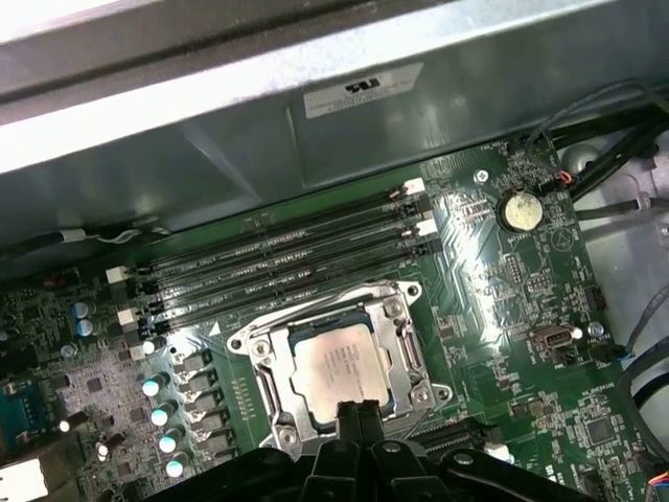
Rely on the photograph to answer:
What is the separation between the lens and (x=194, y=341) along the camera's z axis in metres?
0.21

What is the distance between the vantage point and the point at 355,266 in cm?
21.3

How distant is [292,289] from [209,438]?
8.5 cm

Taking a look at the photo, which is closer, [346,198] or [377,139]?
[377,139]

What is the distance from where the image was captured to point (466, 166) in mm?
219

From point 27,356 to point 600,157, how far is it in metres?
0.32

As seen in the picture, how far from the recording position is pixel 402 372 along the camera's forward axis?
0.684 feet

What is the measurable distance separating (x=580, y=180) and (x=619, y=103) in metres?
0.04

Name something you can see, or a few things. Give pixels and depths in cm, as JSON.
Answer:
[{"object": "round coin battery", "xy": [521, 211], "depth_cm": 21.4}, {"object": "cpu", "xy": [340, 368], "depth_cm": 20.6}]

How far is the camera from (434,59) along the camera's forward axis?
99 millimetres

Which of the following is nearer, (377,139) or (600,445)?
(377,139)

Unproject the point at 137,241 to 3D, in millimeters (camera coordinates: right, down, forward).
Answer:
(-99, -8, 208)

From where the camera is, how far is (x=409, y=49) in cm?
6.6

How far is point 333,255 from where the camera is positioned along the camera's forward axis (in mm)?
212

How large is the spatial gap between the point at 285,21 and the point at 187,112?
21 millimetres

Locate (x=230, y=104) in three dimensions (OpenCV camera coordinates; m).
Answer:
(-0.016, -0.024, 0.065)

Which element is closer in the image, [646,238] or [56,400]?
[56,400]

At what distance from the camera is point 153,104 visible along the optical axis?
0.212 ft
